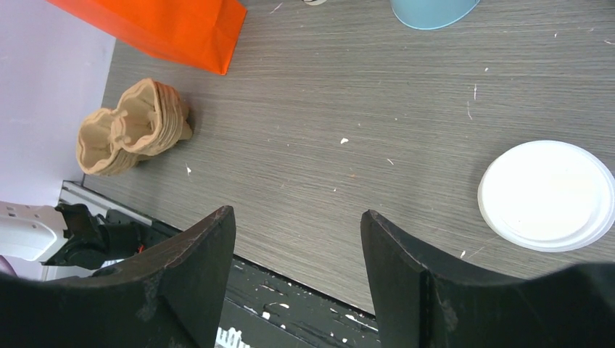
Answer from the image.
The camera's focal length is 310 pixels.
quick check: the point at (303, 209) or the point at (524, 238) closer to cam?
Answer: the point at (524, 238)
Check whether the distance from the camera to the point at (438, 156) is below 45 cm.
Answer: yep
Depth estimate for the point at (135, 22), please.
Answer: about 36.9 cm
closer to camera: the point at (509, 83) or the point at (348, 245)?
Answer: the point at (509, 83)
